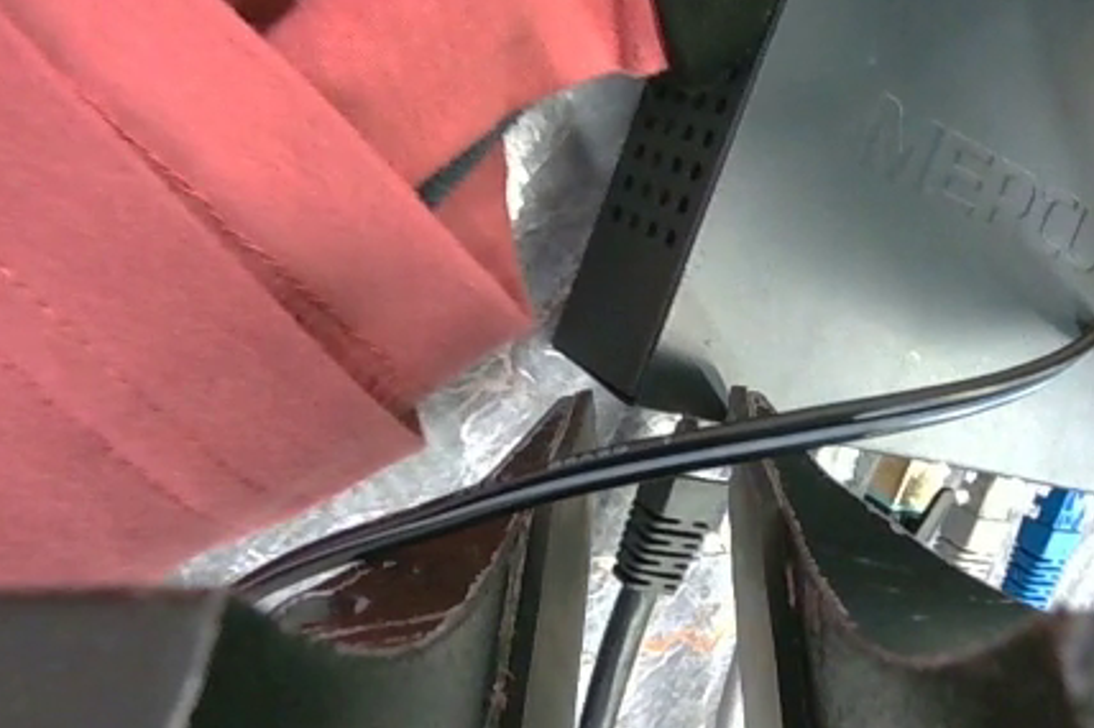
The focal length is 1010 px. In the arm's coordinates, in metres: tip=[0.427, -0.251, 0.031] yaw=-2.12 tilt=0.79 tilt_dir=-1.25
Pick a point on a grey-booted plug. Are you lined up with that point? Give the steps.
Grey-booted plug: pixel (676, 527)
Going straight down, the gripper lands at: (657, 412)
Offset right in the picture ≈ 0.007 m
Offset up in the picture ≈ -0.024 m
Picture right, in the arm's axes = (cos(yaw), sin(yaw)) = (cos(-2.12), sin(-2.12)) = (-0.522, -0.853)
Picture up, in the arm's axes = (-sin(yaw), cos(yaw)) = (0.853, -0.522)
Move = offset right × picture right + offset up × picture up = 0.007 × (-0.522, -0.853) + (-0.024) × (0.853, -0.522) = (-0.024, 0.007) m
Goal = tip + move = (0.427, -0.251) + (-0.024, 0.007) = (0.403, -0.244) m
Length of the move = √((-0.024)² + 0.007²) = 0.025 m
Lined up (within 0.02 m)? 0.025 ≥ 0.02, so no
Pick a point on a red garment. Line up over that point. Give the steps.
Red garment: pixel (169, 106)
Going straight down, the gripper lands at: (657, 412)
Offset right in the picture ≈ -0.060 m
Offset up in the picture ≈ 0.051 m
Picture right, in the arm's axes = (cos(yaw), sin(yaw)) = (cos(-2.12), sin(-2.12)) = (-0.522, -0.853)
Picture up, in the arm's axes = (-sin(yaw), cos(yaw)) = (0.853, -0.522)
Move = offset right × picture right + offset up × picture up = -0.060 × (-0.522, -0.853) + 0.051 × (0.853, -0.522) = (0.075, 0.025) m
Goal = tip + move = (0.427, -0.251) + (0.075, 0.025) = (0.502, -0.226) m
Length of the move = √(0.075² + 0.025²) = 0.079 m
Lined up before moving (within 0.02 m)? 0.079 ≥ 0.02, so no
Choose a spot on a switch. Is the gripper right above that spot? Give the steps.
Switch: pixel (962, 157)
Going straight down, the gripper lands at: (657, 412)
Offset right in the picture ≈ 0.057 m
Offset up in the picture ≈ 0.033 m
Picture right, in the arm's axes = (cos(yaw), sin(yaw)) = (cos(-2.12), sin(-2.12)) = (-0.522, -0.853)
Picture up, in the arm's axes = (-sin(yaw), cos(yaw)) = (0.853, -0.522)
Move = offset right × picture right + offset up × picture up = 0.057 × (-0.522, -0.853) + 0.033 × (0.853, -0.522) = (-0.002, -0.066) m
Goal = tip + move = (0.427, -0.251) + (-0.002, -0.066) = (0.425, -0.317) m
Length of the move = √((-0.002)² + (-0.066)²) = 0.066 m
Lined up (within 0.02 m)? 0.066 ≥ 0.02, so no
